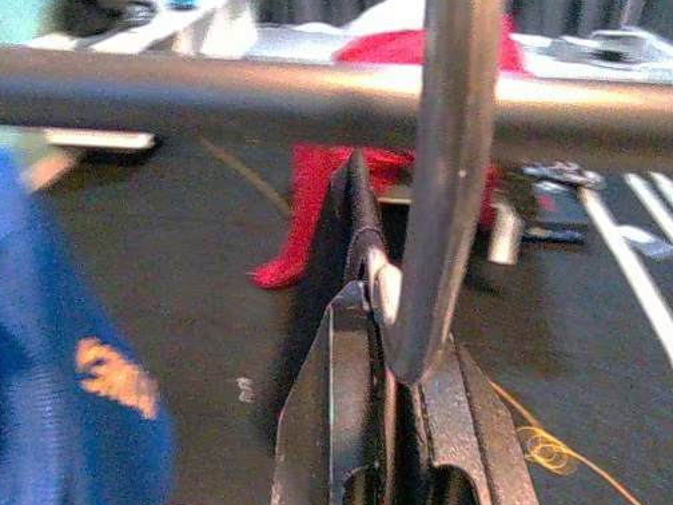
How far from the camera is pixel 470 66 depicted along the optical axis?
0.053 metres

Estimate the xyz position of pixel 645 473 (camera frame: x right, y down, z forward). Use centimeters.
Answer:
(54.7, 39.0, 99.5)

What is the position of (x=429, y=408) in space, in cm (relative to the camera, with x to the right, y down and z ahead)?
(1.2, 2.0, 7.2)

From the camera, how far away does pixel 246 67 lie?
0.079 m

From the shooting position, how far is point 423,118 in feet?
0.181

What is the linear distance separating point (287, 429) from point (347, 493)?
0.012 metres

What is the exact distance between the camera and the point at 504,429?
0.073 metres

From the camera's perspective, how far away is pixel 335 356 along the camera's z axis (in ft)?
0.262

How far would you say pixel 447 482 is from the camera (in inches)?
2.65

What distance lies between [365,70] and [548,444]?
110.5cm

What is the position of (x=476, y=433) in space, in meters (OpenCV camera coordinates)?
(0.018, 0.023, 0.071)

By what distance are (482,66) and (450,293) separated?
2.4 cm

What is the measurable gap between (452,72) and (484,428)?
1.78 inches

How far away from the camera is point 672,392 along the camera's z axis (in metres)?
1.139

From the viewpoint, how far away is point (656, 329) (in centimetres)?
128.4

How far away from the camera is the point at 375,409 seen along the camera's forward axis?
73 millimetres
